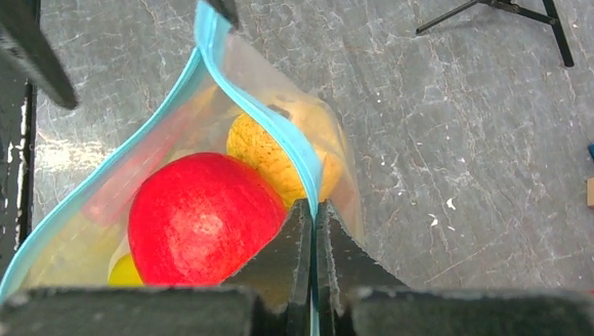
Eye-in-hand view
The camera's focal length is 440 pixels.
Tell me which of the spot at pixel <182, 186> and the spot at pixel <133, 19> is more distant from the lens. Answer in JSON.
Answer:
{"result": "spot at pixel <133, 19>"}
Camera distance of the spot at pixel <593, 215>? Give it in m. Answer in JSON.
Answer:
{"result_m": 0.442}
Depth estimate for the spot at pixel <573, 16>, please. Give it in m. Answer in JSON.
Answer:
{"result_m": 0.492}
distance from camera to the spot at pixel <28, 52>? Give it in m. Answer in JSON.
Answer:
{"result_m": 0.128}
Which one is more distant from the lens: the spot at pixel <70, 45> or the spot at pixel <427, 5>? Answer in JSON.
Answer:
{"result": "spot at pixel <427, 5>"}
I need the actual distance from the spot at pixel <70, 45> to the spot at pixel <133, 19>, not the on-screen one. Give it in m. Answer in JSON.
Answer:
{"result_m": 0.055}
